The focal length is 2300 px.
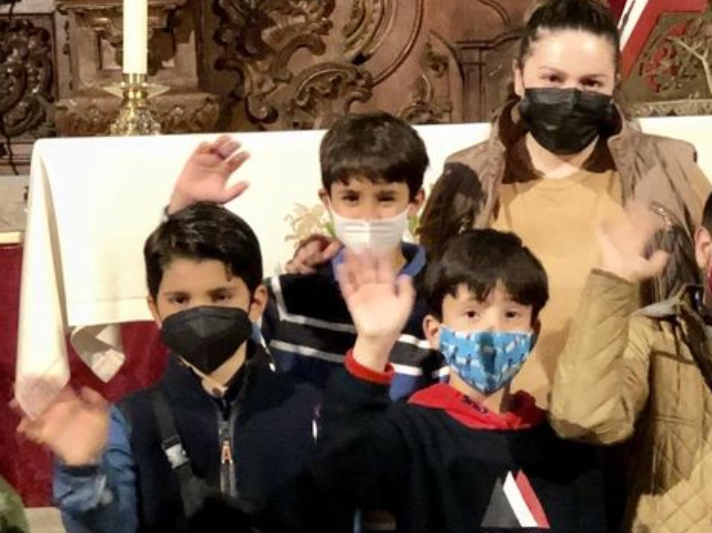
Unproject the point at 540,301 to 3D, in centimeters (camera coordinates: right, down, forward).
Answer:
(25, 5, 316)

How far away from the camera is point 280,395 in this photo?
3.39 metres

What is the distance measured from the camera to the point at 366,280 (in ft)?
10.2

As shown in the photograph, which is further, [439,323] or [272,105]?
[272,105]

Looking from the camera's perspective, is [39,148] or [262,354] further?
[39,148]

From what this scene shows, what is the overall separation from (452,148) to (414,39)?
2696 mm

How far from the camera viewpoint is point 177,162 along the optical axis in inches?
206

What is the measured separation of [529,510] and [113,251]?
2238 mm

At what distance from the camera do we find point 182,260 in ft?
10.9

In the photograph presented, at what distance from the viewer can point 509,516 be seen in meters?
3.20

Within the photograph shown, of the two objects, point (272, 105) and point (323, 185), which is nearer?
point (323, 185)

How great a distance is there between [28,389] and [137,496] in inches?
11.9

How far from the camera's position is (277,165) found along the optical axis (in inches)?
204

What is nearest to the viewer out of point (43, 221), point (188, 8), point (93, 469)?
point (93, 469)

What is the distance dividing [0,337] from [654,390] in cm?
368

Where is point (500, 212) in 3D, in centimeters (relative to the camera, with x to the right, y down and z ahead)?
(23, -8, 362)

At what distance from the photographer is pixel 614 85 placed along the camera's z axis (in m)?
3.57

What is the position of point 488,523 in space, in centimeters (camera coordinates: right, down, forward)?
(18, 36, 321)

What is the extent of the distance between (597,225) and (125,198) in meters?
2.02

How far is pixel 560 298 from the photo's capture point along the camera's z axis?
11.6ft

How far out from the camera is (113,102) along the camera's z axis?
7066 mm

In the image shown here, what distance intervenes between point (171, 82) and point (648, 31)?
8.83 feet

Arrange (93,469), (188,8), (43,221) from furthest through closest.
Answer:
(188,8)
(43,221)
(93,469)
